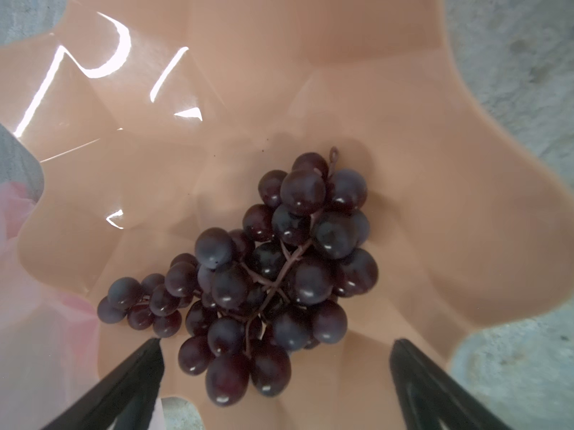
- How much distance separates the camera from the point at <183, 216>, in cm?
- Its depth is about 17 cm.
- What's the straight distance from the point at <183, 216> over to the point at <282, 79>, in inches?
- Close to 4 in.
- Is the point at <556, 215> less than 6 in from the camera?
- yes
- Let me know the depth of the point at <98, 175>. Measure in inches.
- About 6 in.
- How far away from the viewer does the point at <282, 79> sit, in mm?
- Maybe 111 mm.
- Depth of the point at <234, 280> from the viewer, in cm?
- The depth is 10 cm.
